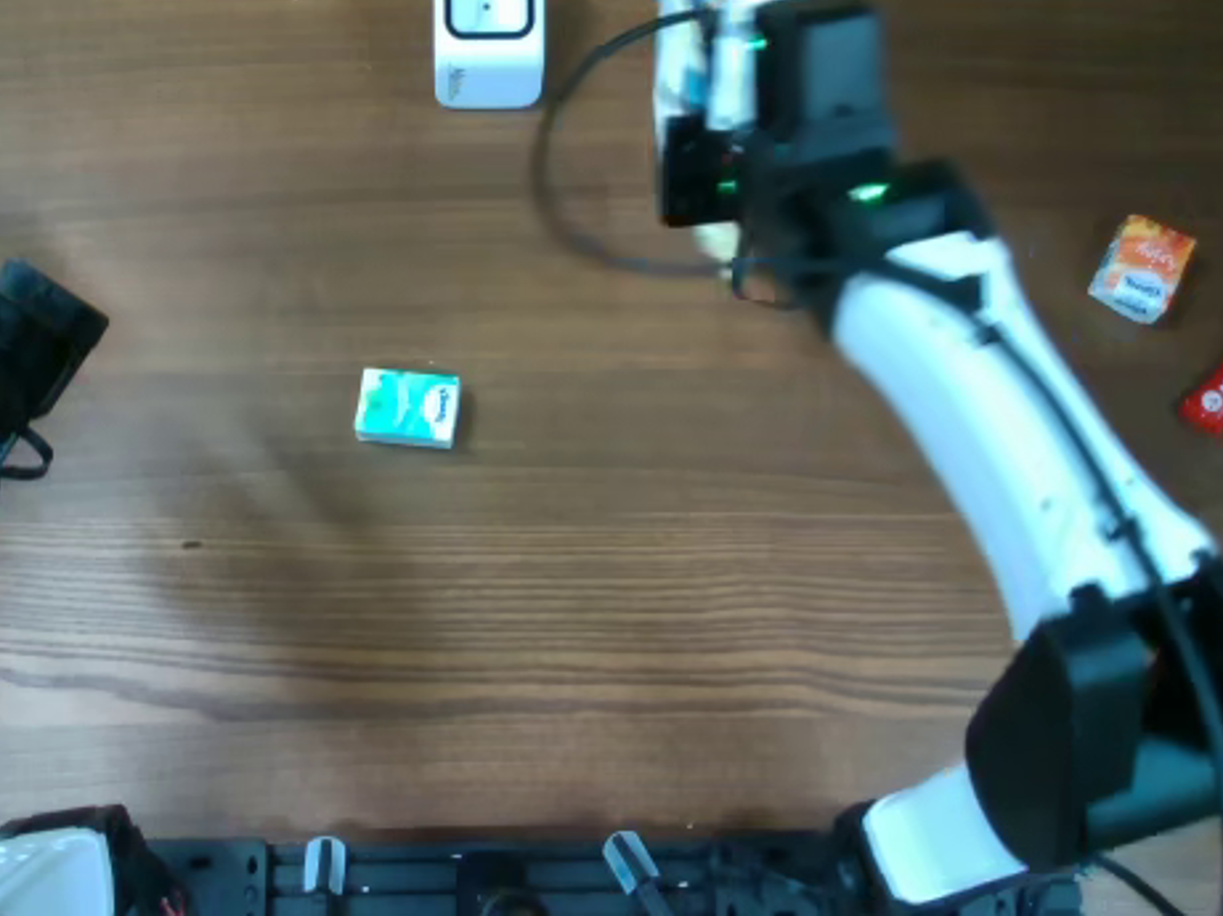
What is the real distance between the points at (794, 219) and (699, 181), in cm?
15.4
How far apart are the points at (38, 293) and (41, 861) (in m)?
0.306
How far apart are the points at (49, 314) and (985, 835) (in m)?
0.548
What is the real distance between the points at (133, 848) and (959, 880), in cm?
44.9
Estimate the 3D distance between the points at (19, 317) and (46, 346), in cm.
2.1
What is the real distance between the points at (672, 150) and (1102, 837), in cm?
42.1
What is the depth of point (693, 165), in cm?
71.2
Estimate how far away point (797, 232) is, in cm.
56.1
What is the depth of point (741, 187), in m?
0.666
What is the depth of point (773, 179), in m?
0.631
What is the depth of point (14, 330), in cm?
66.6
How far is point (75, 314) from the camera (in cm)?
68.7
